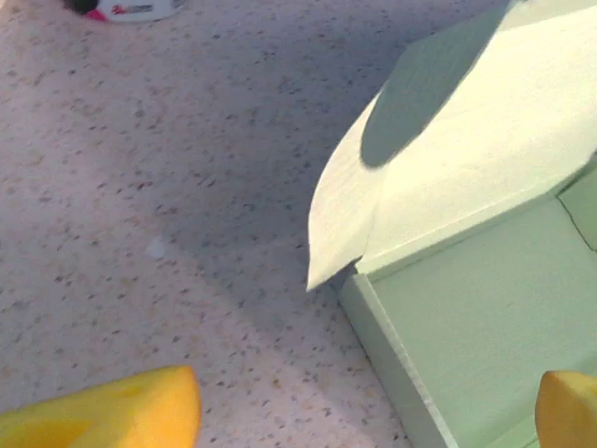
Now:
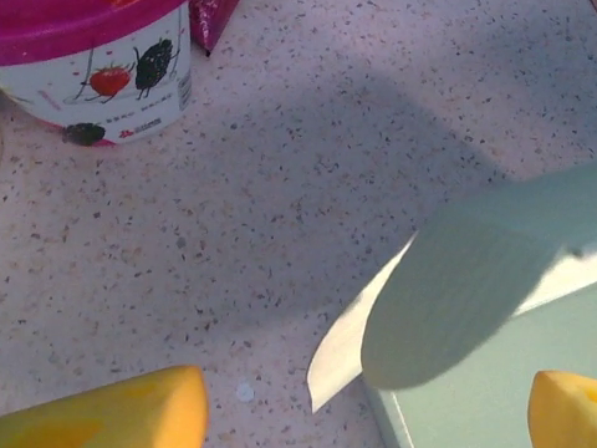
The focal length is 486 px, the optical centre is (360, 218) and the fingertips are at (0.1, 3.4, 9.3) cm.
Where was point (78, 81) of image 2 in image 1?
out of view
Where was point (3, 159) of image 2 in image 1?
[5, 7]
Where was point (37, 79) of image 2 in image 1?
out of view
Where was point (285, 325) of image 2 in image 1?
[212, 205]
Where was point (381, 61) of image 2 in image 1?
[362, 21]
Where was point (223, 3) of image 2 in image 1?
out of view
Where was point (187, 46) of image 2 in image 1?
out of view
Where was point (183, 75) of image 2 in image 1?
out of view
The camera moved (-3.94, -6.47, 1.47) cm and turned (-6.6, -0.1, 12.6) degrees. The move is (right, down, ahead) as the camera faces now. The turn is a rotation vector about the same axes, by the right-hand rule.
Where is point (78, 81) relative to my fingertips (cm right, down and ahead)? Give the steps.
Match in image 1: out of view, so can't triangulate
Depth ≈ 16.6 cm
Right of the camera = (x − centre x) × depth ÷ focal length = (78 − 360) × 16.6 ÷ 486 = -9.6 cm
Down from the camera = (y − centre y) × depth ÷ focal length = (81 − 218) × 16.6 ÷ 486 = -4.7 cm
From the fingertips = (right, down, depth) − fingertips = (-9.6, -4.7, 16.6) − (0.1, 3.4, 9.3) = (-9.7, -8.1, 7.3) cm
Between the fingers? no
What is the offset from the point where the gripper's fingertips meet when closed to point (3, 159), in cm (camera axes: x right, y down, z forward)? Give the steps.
Match in image 1: (5, 7)
Lens distortion: small
With the camera's turn undone = (5, 7) rotated by (6.6, 0.1, -12.6) degrees = (-57, 26)
Disparity in y = 26 − 159 = -133 px
Pixels from centre = 26 − 218 = -192 px
Depth = (focal length × move down − pixels from centre × move ahead) ÷ disparity = (486 × (-6.47) − (-192) × 1.47) ÷ (-133) = (-3144.42 − (-282.24)) ÷ (-133) = -2862.18 ÷ (-133) = 21.5 cm
Right of the camera ≈ -16.1 cm
Down from the camera ≈ -2.6 cm
From the fingertips = (right, down, depth) − fingertips = (-16.1, -2.6, 21.5) − (0.1, 3.4, 9.3) = (-16.2, -6.0, 12.2) cm
Between the fingers? no
